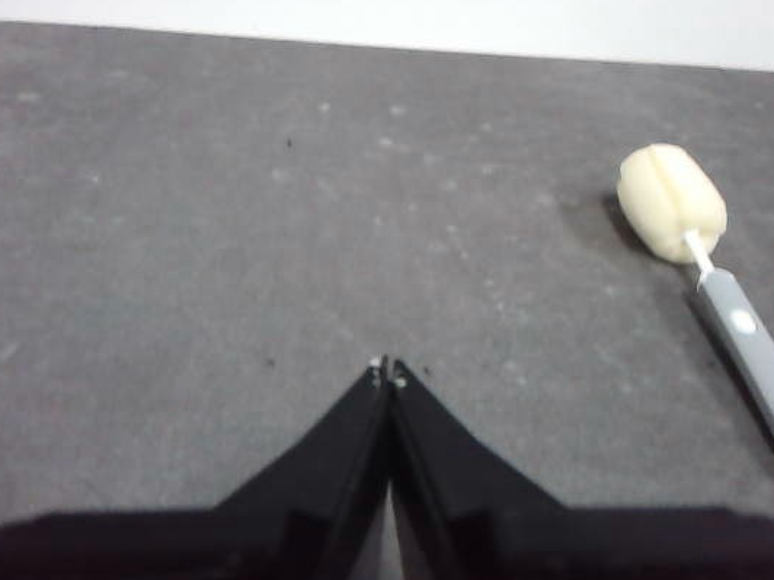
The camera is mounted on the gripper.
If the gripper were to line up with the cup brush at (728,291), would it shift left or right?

right

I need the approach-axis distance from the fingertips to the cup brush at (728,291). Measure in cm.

20.4

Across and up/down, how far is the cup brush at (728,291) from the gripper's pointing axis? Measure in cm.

right by 17.9 / down by 7.1

